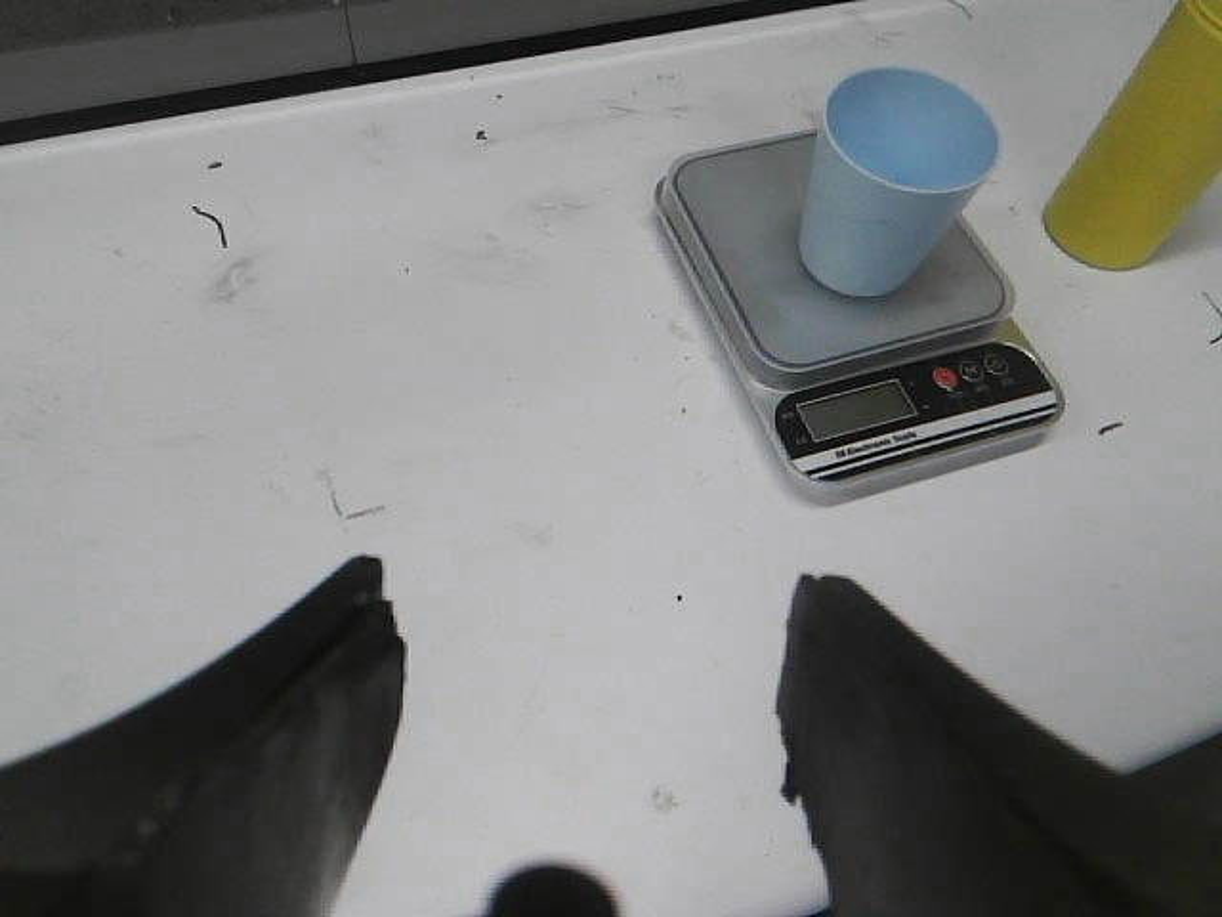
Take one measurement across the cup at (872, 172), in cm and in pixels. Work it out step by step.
Actual size: about 7.0 cm
Endpoints: (818, 134), (949, 227)
Size in the image = sqrt((949 - 818)^2 + (227 - 134)^2) = 161 px
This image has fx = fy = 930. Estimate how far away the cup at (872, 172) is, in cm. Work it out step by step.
Depth = focal length * actual size / size in the image = 930 * 7.0 / 161 = 40.4 cm
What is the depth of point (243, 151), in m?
0.525
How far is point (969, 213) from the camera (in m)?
0.546
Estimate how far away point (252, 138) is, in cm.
53.2
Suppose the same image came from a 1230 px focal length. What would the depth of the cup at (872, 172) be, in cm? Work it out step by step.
Depth = focal length * actual size / size in the image = 1230 * 7.0 / 161 = 53.5 cm
